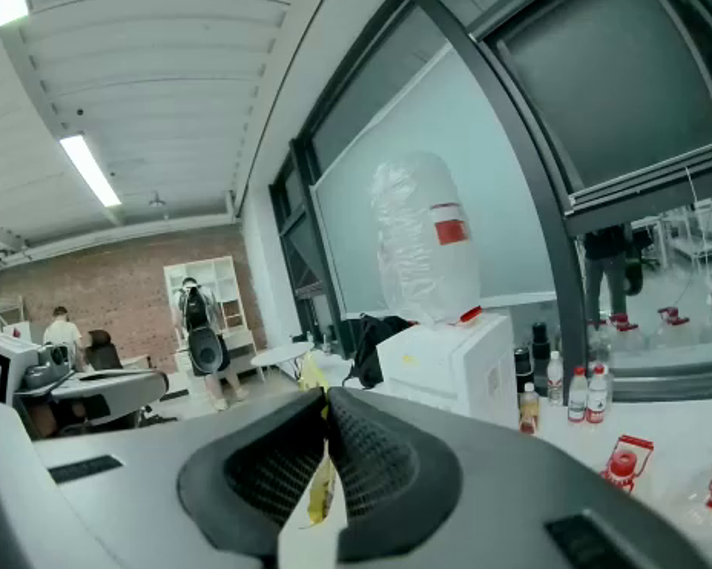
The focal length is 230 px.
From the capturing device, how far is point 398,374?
26.89 inches

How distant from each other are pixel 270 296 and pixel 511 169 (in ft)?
9.223

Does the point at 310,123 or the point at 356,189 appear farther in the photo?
the point at 310,123

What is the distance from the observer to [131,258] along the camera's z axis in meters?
2.708

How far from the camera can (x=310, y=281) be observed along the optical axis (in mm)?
2675

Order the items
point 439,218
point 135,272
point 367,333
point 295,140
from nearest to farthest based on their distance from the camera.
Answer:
1. point 439,218
2. point 367,333
3. point 295,140
4. point 135,272

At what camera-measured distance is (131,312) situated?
2667 mm

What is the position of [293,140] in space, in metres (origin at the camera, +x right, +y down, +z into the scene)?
(-0.632, -1.535, 2.136)

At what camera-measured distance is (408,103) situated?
111.8 centimetres

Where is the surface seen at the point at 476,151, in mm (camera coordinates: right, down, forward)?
(572, -605, 931)

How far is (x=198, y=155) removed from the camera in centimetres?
215.5

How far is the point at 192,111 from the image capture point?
152.1cm

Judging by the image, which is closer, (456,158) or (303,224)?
(456,158)

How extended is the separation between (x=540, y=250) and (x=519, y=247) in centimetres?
9.4

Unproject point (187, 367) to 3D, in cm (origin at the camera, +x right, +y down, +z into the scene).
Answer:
(-216.0, 112.6, 248.9)

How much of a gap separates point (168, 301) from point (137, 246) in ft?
3.542

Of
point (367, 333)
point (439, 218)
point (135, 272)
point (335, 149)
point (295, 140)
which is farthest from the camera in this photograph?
point (135, 272)

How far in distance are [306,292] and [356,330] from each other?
0.825m

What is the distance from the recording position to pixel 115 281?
255.6 cm

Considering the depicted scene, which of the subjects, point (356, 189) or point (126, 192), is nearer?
point (356, 189)

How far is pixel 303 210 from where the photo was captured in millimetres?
2268

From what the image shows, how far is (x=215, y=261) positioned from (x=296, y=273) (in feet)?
5.091

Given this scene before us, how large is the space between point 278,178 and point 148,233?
7.780ft
